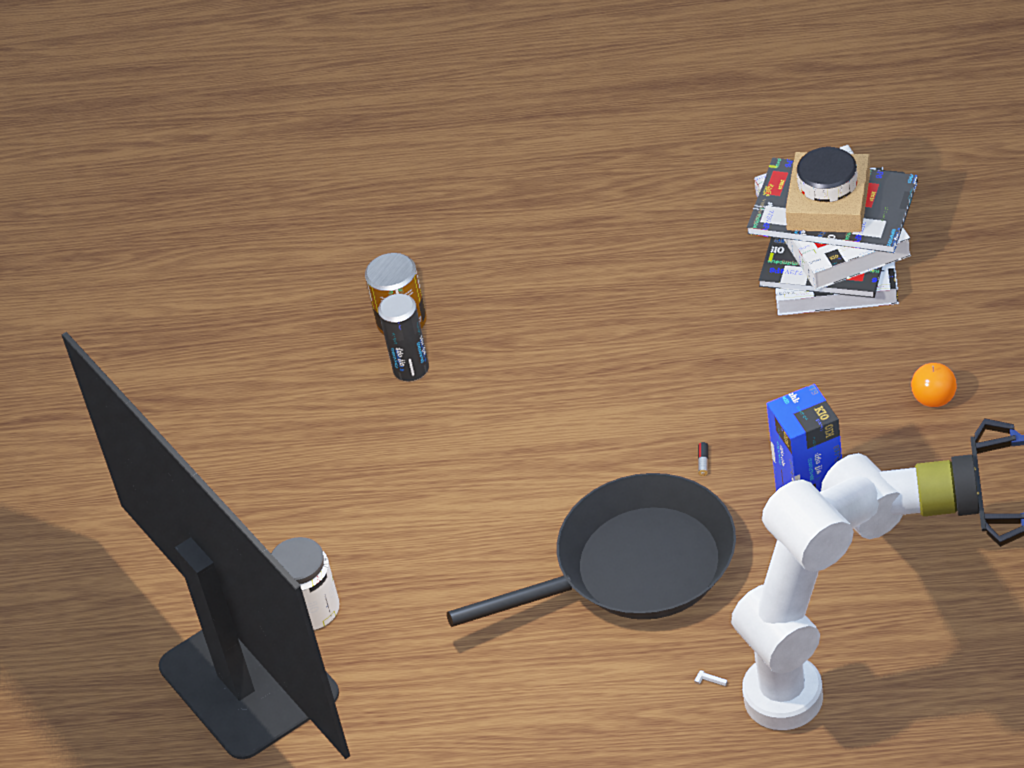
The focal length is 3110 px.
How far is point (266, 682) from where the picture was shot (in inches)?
161.43

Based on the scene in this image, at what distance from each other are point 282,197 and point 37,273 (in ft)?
1.27

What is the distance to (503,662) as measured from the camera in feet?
13.40

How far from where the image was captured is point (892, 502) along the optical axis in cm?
401.2

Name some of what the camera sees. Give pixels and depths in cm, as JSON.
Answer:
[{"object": "jar", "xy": [311, 577], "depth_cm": 408.8}, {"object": "can", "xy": [403, 337], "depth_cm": 437.2}]

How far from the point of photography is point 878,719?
3.94 m

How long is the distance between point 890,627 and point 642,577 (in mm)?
340

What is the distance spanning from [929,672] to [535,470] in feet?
2.12

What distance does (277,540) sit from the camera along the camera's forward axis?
4277 mm

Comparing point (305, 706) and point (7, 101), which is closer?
point (305, 706)

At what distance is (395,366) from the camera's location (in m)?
4.42

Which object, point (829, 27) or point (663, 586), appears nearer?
point (663, 586)

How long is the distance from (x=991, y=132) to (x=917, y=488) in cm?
82.6

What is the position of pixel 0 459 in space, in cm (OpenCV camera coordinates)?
(-73.2, 10.8, 444.9)

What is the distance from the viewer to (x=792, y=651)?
384.7cm

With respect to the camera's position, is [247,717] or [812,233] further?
[812,233]

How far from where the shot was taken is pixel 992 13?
15.765ft

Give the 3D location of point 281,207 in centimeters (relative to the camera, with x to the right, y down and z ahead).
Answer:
(-35.0, -26.8, 472.4)
